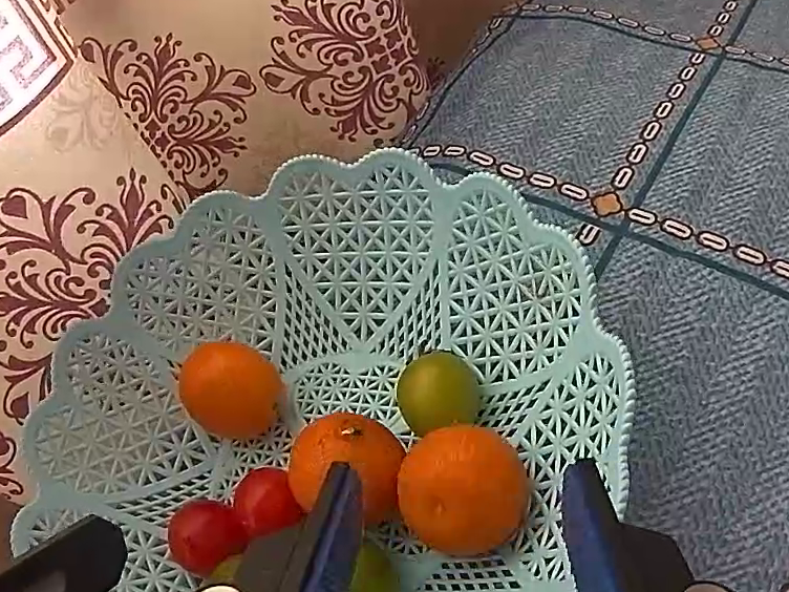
- With x counting up from the image's left edge, would assigning the small orange fruit near <465, 476>'s x to the large orange near <337, 438> by mistake give an x that is too small or too large?
A: too large B: too small
- A
- To make space for a caption beside the large orange near <337, 438>, away from the small orange fruit near <465, 476>, should the image be padded on the left or right edge?
A: left B: right
- A
